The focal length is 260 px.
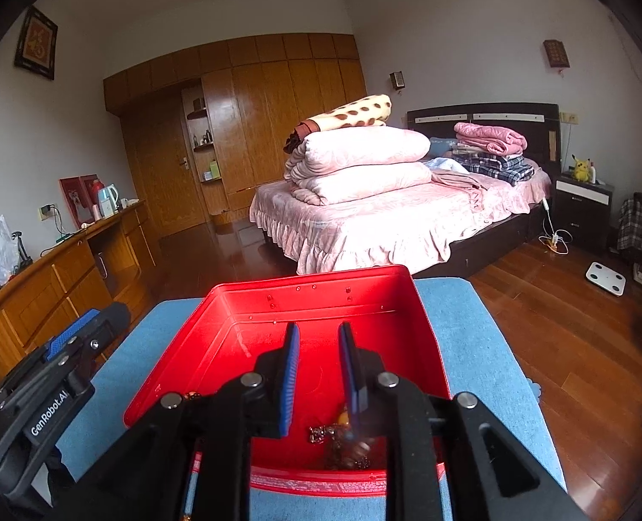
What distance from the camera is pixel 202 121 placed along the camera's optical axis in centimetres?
286.8

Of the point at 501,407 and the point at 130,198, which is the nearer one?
the point at 501,407

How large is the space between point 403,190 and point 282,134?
2.559m

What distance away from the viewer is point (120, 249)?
1.493 m

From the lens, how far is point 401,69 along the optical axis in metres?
2.536

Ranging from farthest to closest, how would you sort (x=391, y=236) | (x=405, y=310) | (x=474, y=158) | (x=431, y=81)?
(x=431, y=81)
(x=474, y=158)
(x=391, y=236)
(x=405, y=310)

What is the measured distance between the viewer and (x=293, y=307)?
1.101 ft

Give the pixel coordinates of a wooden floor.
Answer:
(572, 320)

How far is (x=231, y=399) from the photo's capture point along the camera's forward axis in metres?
0.063

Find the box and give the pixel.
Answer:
(215, 328)

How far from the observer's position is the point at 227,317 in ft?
1.123

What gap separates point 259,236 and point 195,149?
65.10 inches

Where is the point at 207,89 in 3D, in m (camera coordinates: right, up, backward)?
(-1.419, 2.172, -2.565)

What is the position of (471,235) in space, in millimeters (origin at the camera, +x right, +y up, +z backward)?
(712, 121, -1091)

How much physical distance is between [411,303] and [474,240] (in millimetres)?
1082

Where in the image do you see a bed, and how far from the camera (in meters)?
(380, 218), 0.921 meters

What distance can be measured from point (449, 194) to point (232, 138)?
9.230ft

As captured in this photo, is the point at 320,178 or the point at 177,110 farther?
the point at 177,110

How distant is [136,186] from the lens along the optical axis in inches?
119.11

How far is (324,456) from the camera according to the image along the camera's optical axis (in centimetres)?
16.9
